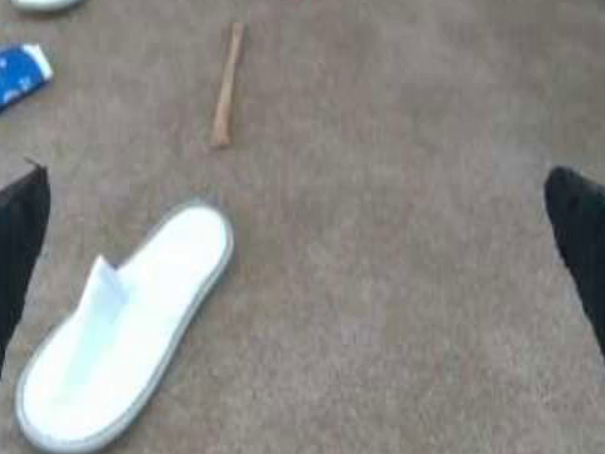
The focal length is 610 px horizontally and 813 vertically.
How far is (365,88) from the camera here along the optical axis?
0.878m

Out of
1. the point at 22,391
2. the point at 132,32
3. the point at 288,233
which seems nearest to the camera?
the point at 22,391

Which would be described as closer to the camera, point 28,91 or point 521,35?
point 28,91

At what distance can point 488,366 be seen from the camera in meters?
0.607

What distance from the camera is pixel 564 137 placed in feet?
2.820

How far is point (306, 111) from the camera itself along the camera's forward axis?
827 mm

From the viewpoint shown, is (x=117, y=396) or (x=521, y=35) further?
(x=521, y=35)

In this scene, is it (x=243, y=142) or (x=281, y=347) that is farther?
(x=243, y=142)

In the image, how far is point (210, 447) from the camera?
0.515 m

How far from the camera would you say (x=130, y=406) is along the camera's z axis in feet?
1.658

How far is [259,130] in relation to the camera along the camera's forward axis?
2.595 feet

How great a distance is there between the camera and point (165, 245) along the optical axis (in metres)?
0.613

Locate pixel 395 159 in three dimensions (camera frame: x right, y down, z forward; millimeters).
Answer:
(117, -67, 788)

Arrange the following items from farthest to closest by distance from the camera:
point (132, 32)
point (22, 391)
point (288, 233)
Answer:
1. point (132, 32)
2. point (288, 233)
3. point (22, 391)

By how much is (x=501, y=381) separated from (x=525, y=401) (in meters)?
0.025

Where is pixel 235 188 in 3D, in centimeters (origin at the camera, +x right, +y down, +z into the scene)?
(-8.1, -3.6, 71.4)

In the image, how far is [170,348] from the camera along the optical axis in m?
0.552

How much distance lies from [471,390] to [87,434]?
1.145ft

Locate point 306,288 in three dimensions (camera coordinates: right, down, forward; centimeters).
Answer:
(0.2, 4.7, 63.5)

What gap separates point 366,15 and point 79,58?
46.7 centimetres

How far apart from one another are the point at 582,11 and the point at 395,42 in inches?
15.24

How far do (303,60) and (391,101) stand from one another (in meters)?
0.141

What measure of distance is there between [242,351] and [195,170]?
0.714ft
